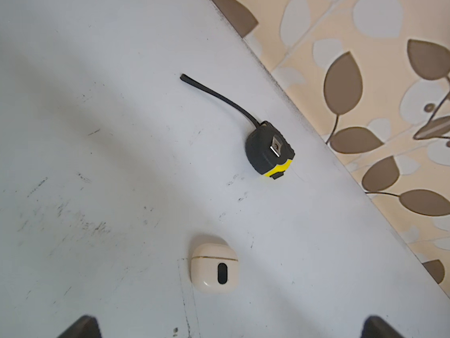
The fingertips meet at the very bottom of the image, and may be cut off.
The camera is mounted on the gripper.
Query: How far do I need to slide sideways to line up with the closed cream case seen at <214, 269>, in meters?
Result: left: 0.017
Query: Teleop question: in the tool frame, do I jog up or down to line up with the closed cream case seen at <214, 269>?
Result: down
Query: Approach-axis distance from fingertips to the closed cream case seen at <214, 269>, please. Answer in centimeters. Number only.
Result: 13.7
